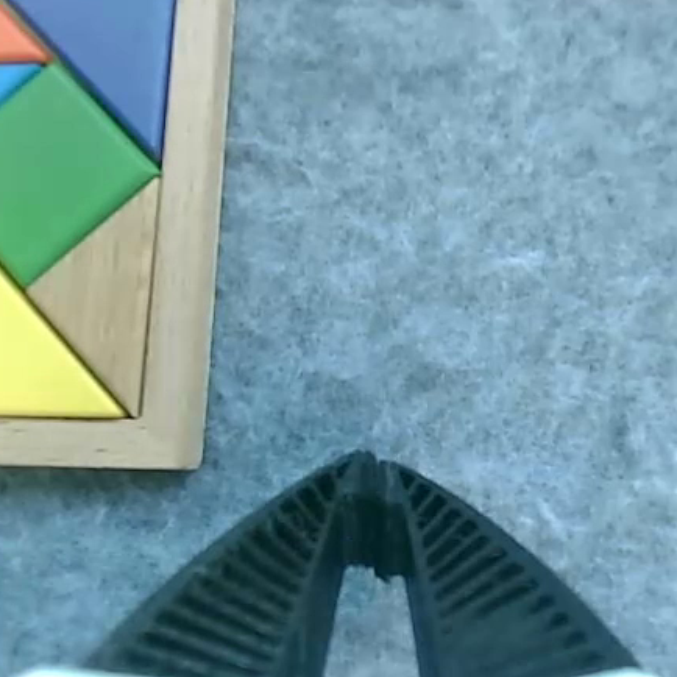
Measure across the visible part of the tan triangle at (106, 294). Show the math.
Actual size ≈ 2.3 cm
Edges: (30, 287), (148, 298)
Apparent size = √((148 − 30)² + (298 − 287)²) = 119 px
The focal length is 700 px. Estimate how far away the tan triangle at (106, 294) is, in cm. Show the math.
Depth = focal length × actual size ÷ apparent size = 700 × 2.3 ÷ 119 = 13.5 cm
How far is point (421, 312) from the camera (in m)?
0.143
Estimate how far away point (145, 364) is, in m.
0.136
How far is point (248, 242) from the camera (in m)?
0.147
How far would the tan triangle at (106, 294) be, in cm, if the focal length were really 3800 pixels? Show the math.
Depth = focal length × actual size ÷ apparent size = 3800 × 2.3 ÷ 119 = 73.4 cm
